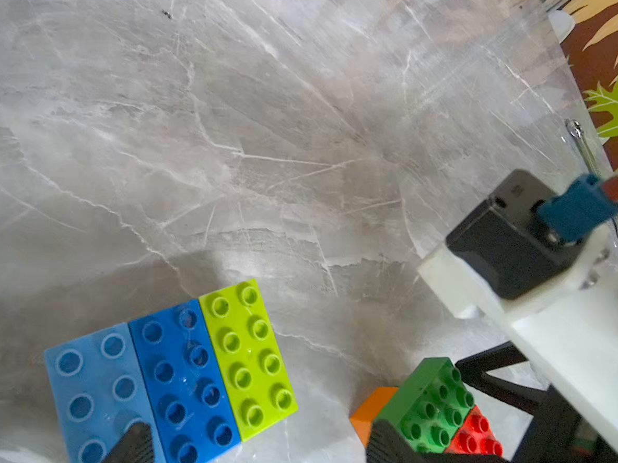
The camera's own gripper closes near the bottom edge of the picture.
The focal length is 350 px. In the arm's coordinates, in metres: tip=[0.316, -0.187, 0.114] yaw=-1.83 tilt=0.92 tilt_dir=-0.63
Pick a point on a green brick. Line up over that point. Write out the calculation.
Green brick: at (257, 381)
Spot straight below the gripper: (196, 422)
Gap right in the picture ≈ 0.028 m
Gap up in the picture ≈ 0.016 m
Picture right, in the arm's axes = (cos(yaw), sin(yaw)) = (cos(-1.83), sin(-1.83)) = (-0.256, -0.967)
Picture up, in the arm's axes = (-sin(yaw), cos(yaw)) = (0.967, -0.256)
Move = gap right × picture right + gap up × picture up = 0.028 × (-0.256, -0.967) + 0.016 × (0.967, -0.256) = (0.008, -0.031) m
Goal = tip + move = (0.316, -0.187) + (0.008, -0.031) = (0.324, -0.218) m
Length of the move = √(0.008² + (-0.031)²) = 0.032 m
Lined up to begin with (within 0.02 m)? 0.032 ≥ 0.02, so no
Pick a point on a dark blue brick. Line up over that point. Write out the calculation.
Dark blue brick: at (197, 428)
Spot straight below the gripper: (196, 422)
Gap right in the picture ≈ 0.001 m
Gap up in the picture ≈ -0.002 m
Picture right, in the arm's axes = (cos(yaw), sin(yaw)) = (cos(-1.83), sin(-1.83)) = (-0.256, -0.967)
Picture up, in the arm's axes = (-sin(yaw), cos(yaw)) = (0.967, -0.256)
Move = gap right × picture right + gap up × picture up = 0.001 × (-0.256, -0.967) + (-0.002) × (0.967, -0.256) = (-0.002, 0.000) m
Goal = tip + move = (0.316, -0.187) + (-0.002, 0.000) = (0.314, -0.187) m
Length of the move = √((-0.002)² + 0.000²) = 0.002 m
Lined up to begin with (within 0.02 m)? 0.002 < 0.02, so yes
